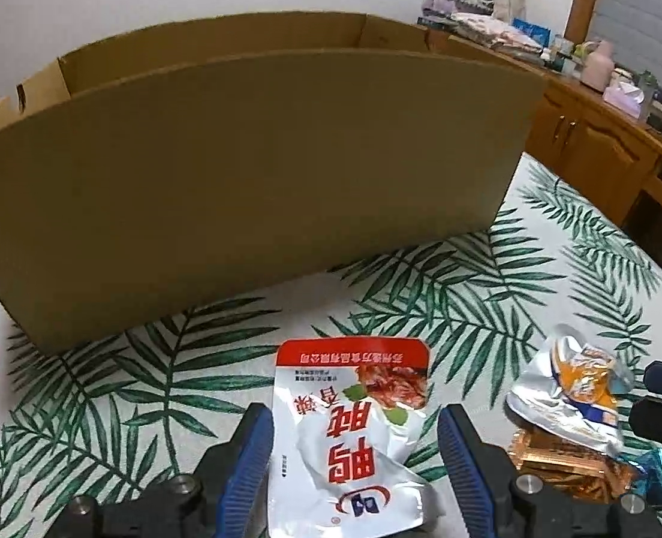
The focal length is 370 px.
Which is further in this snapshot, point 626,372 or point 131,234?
point 626,372

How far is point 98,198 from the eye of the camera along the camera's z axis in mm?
120

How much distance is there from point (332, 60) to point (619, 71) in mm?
1638

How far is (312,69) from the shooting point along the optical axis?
0.404 feet

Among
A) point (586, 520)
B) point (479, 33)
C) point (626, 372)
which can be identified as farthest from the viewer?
point (479, 33)

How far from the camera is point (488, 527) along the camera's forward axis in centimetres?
6.0

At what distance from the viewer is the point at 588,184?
112.7cm

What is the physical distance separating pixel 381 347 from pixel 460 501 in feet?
0.256

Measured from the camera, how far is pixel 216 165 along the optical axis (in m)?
0.136

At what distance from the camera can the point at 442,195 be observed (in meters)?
0.208

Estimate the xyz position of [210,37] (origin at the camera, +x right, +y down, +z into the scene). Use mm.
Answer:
(-113, -217, 279)

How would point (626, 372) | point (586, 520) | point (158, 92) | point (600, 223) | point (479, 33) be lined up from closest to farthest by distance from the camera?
point (586, 520) → point (158, 92) → point (626, 372) → point (600, 223) → point (479, 33)

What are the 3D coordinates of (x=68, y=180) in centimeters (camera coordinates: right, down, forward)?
(-9.7, -3.6, 10.8)

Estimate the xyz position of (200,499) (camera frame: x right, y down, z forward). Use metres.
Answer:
(-0.031, 0.052, 0.069)

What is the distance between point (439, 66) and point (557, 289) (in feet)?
0.547

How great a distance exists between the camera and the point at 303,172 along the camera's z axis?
0.158m

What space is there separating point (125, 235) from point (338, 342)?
0.103 m

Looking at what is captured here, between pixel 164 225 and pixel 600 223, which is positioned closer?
pixel 164 225

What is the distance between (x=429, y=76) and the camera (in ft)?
0.472

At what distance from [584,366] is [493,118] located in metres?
0.143

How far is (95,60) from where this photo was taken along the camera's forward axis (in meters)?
0.241

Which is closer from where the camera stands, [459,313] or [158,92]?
[158,92]

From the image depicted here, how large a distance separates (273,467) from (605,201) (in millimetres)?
1435
